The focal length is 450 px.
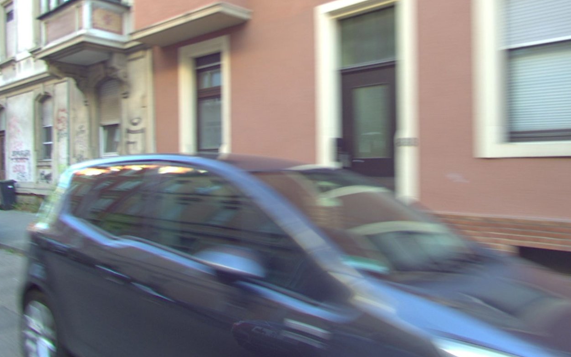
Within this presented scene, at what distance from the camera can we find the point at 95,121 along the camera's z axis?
36.5 ft

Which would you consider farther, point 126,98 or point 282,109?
point 126,98

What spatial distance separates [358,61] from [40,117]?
10.7m

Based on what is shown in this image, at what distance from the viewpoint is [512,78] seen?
5294 millimetres

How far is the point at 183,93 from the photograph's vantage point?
883 cm

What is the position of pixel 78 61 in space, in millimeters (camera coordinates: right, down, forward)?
(-4889, -2696, 10537)

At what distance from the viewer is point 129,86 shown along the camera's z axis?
996cm

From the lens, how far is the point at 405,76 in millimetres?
5892

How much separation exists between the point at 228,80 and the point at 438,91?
3844 mm

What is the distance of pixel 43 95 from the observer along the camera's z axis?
42.9ft

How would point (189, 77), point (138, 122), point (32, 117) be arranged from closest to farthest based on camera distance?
1. point (189, 77)
2. point (138, 122)
3. point (32, 117)

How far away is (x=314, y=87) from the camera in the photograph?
6.79 meters

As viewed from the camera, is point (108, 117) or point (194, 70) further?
point (108, 117)

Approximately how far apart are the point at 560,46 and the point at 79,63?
9943 mm

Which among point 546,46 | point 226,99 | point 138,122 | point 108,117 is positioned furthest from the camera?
point 108,117

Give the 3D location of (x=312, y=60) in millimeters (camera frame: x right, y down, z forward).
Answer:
(410, -1736, 6815)

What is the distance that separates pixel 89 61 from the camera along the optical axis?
10.6 meters

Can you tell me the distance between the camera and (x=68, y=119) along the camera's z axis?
11.9m

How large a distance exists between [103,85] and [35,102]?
12.8 feet

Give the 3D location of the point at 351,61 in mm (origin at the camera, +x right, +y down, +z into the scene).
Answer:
(1054, -1819, 7213)

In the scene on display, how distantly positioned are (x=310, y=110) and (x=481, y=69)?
2497mm

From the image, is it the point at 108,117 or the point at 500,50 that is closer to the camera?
the point at 500,50

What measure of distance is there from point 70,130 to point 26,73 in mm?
3769
